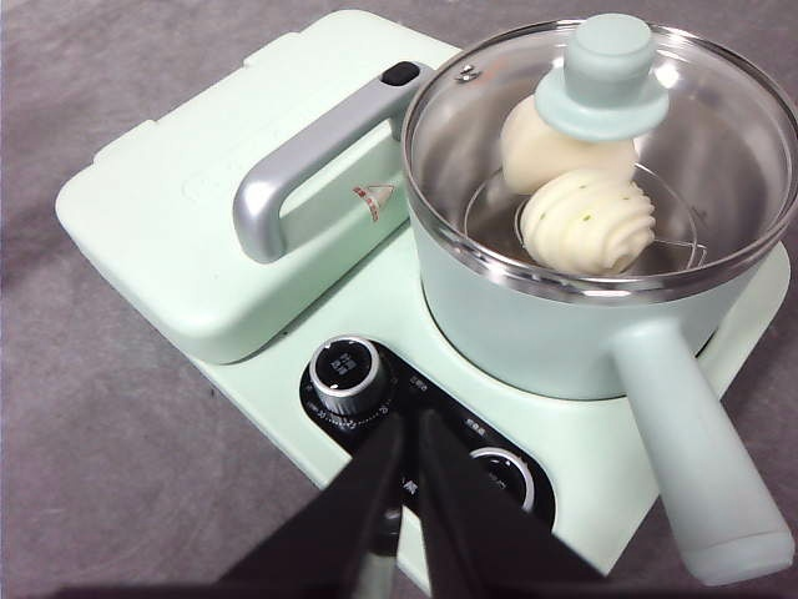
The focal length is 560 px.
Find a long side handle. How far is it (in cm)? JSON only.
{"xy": [692, 451], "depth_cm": 17.8}
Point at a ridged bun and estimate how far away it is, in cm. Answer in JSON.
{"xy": [586, 224], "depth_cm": 23.9}
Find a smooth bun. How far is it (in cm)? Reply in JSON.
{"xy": [539, 149], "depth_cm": 26.8}
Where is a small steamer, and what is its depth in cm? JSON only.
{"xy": [586, 287], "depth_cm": 19.3}
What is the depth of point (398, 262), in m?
0.32
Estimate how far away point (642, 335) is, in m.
0.20
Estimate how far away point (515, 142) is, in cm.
27.6
